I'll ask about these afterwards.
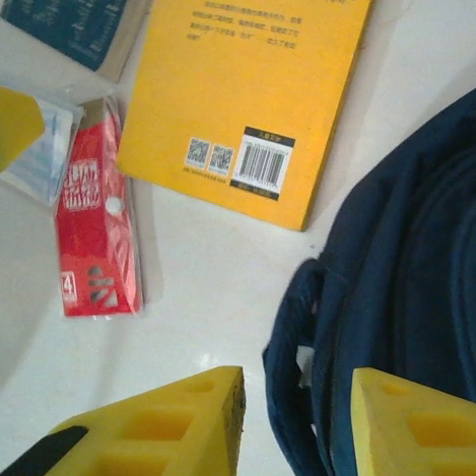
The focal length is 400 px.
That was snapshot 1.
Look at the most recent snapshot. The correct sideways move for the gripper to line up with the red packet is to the left.
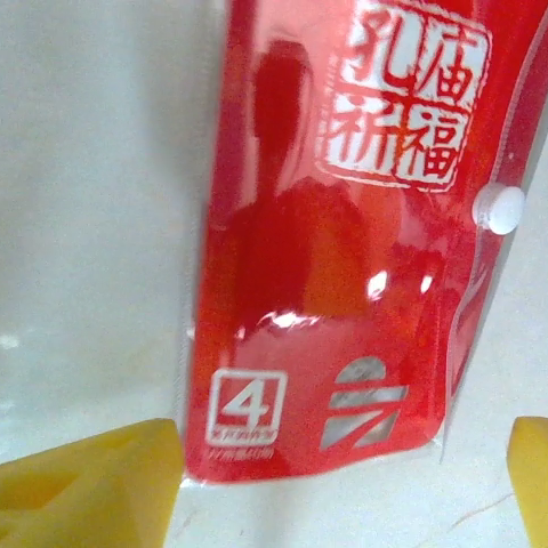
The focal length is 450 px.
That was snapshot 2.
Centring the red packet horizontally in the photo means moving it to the left.
